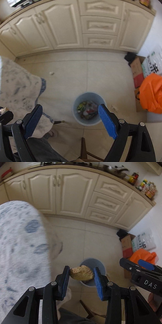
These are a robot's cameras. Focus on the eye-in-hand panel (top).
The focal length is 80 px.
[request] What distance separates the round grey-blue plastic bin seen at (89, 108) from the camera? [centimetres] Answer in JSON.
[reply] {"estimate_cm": 67}
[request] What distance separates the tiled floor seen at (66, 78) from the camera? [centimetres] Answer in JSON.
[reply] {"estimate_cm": 86}
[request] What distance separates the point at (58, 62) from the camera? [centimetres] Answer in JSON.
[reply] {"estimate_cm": 95}
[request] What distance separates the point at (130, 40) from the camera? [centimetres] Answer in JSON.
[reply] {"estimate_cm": 71}
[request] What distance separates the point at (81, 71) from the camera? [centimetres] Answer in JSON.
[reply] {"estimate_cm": 89}
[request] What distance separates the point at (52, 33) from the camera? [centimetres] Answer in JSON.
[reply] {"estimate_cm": 72}
